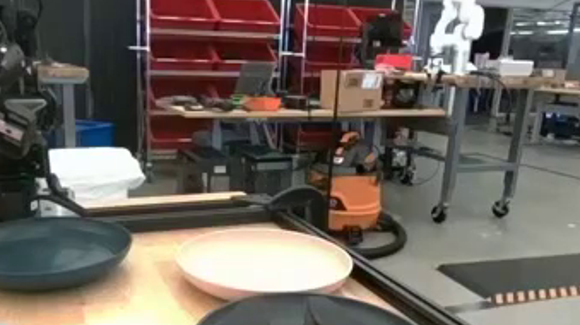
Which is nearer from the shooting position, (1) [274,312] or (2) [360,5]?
(1) [274,312]

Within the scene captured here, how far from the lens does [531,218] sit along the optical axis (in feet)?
12.898

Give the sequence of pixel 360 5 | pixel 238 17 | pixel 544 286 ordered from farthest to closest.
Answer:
1. pixel 360 5
2. pixel 238 17
3. pixel 544 286

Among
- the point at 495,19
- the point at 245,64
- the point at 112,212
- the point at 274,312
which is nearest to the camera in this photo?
the point at 274,312

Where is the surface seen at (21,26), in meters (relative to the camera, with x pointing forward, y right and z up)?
(0.624, -0.310, 0.157)

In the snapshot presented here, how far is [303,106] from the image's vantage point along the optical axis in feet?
11.024

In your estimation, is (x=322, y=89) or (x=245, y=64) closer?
(x=322, y=89)

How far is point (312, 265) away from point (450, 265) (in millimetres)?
2499

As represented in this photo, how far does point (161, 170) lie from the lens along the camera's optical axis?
12.703 feet

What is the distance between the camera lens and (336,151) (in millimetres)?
3325

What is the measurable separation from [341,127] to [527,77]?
1.211m

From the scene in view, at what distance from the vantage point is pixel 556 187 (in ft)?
16.076

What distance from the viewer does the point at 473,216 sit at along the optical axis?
153.36 inches

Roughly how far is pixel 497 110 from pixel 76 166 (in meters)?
4.845

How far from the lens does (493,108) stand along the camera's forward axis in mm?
6067

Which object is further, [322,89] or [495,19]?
[495,19]

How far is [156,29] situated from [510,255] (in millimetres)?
2580

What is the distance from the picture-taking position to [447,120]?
12.045 ft

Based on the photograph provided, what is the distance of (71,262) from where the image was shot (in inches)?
22.90

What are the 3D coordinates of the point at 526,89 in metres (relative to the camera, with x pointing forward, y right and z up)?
(3.853, 1.514, 0.457)

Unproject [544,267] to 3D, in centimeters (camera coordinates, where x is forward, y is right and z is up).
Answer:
(301.7, 132.5, -56.0)

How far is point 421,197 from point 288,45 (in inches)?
61.32

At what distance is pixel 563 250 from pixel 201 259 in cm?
313.7
